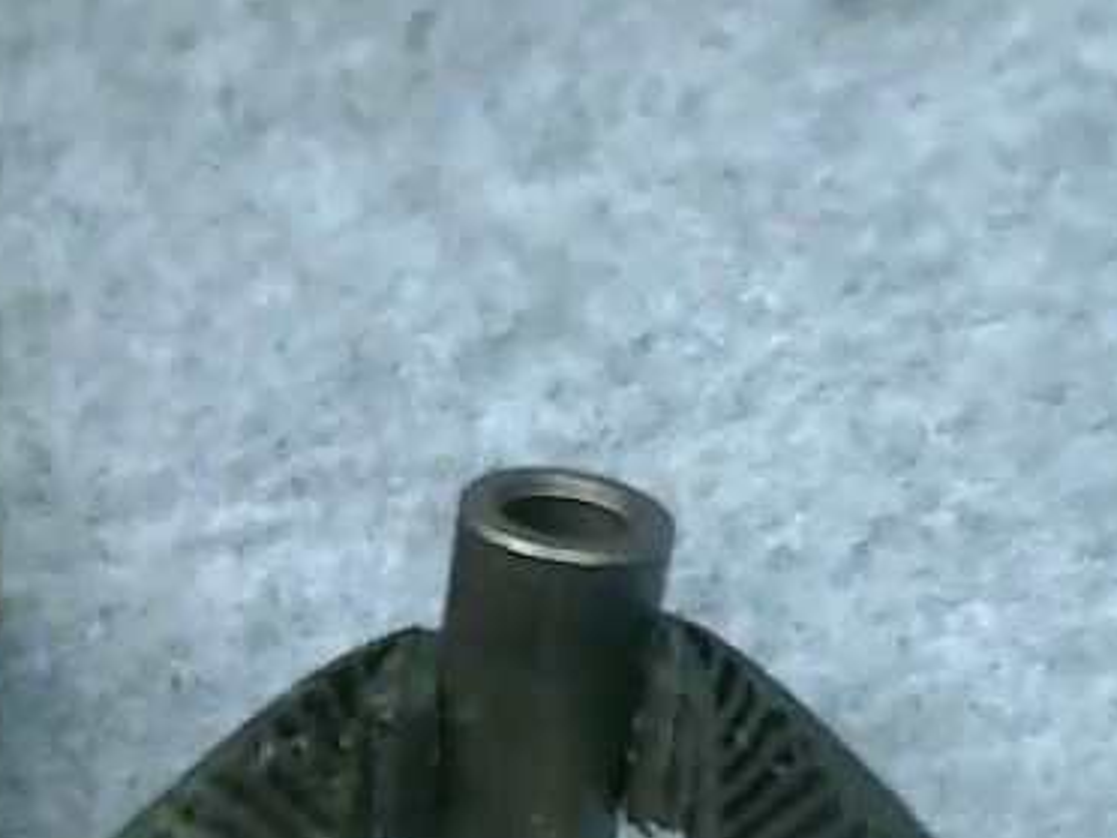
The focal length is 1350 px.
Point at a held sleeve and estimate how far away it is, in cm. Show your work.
Position in the image: (535, 722)
Edges: (435, 669), (638, 712)
Span in the image = √((638 − 435)² + (712 − 669)²) = 208 px
Physical span ≈ 1.7 cm
Distance from the camera = focal length × physical span / span in the image = 1350 × 1.7 / 208 = 11.0 cm
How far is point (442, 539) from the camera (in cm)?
15.6
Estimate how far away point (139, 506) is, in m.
0.163
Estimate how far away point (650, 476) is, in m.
0.151
